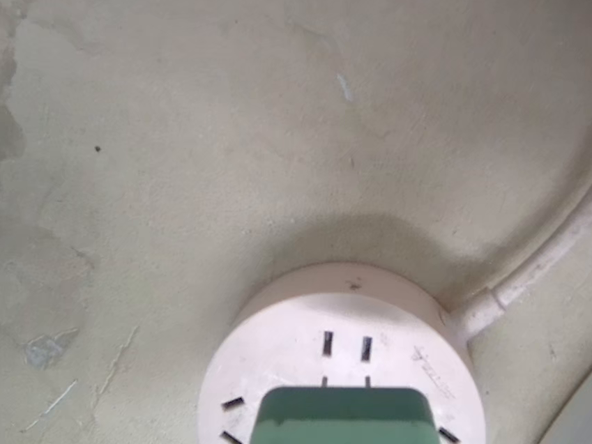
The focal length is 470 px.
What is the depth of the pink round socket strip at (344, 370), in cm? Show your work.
Actual size: about 8.8 cm
Opposite edges: (205, 372), (471, 370)
Apparent size = sqrt((471 - 205)^2 + (372 - 370)^2) = 266 px
Distance = focal length * actual size / apparent size = 470 * 8.8 / 266 = 15.5 cm
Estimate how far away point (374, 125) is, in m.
0.162
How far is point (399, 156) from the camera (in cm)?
16.4
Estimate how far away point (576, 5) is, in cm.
14.7
